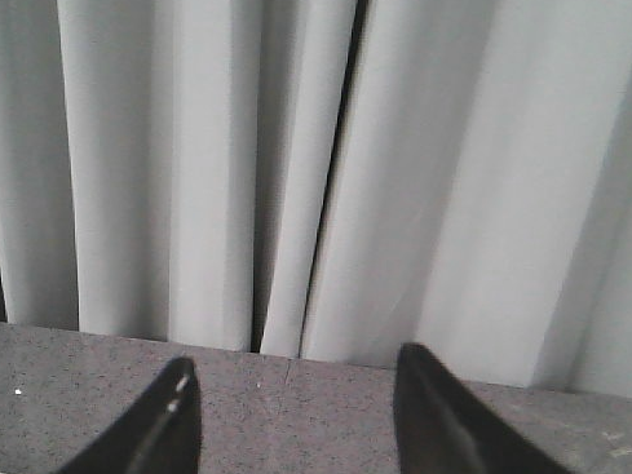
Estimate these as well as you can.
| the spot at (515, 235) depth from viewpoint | 61.0 cm |
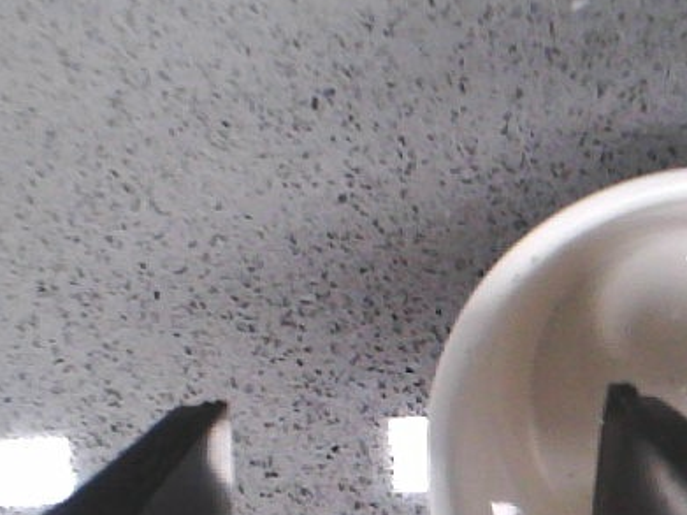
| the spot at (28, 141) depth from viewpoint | 27.2 cm |
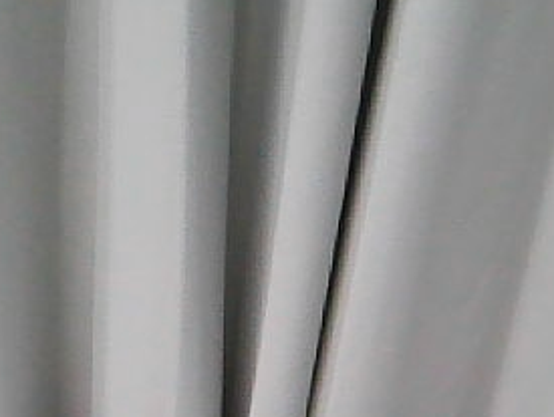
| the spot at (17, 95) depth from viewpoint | 59.9 cm |
